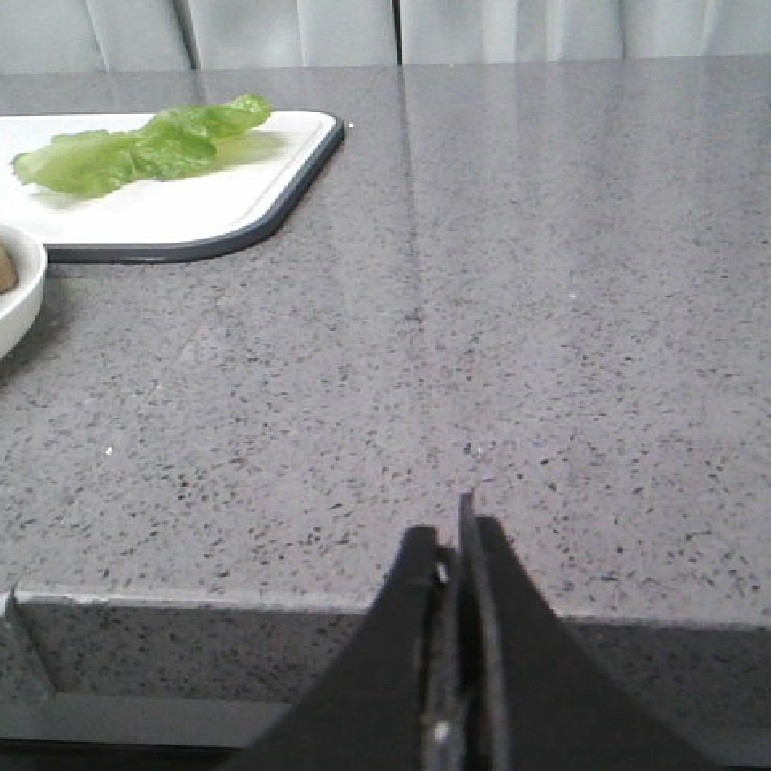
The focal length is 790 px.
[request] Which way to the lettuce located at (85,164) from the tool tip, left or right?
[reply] Left.
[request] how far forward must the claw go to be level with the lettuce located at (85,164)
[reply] Roughly 34.8 cm.
